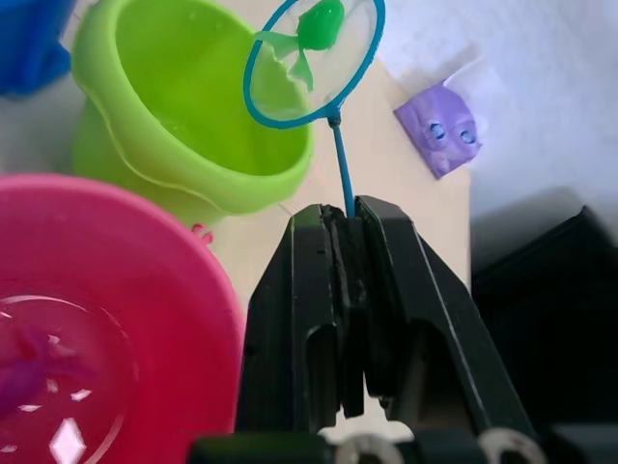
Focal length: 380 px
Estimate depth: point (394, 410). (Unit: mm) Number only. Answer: 64
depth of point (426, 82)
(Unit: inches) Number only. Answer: 24.8
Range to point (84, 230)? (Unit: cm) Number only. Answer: 13.2
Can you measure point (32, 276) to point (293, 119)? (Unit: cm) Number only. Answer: 12.3
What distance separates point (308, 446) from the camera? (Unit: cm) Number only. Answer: 5.0
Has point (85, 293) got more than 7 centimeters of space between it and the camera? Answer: Yes.
